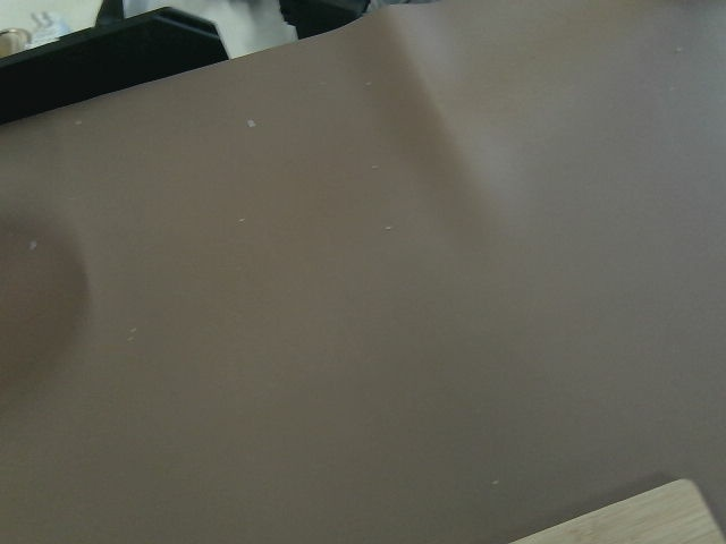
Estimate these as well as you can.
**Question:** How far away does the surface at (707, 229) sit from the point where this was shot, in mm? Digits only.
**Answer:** 430

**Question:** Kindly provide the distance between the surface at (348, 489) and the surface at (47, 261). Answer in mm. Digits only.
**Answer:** 310

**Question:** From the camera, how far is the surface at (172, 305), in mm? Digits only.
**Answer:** 427

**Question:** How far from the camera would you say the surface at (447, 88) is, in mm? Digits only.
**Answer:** 478

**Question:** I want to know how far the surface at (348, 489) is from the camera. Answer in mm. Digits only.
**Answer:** 381

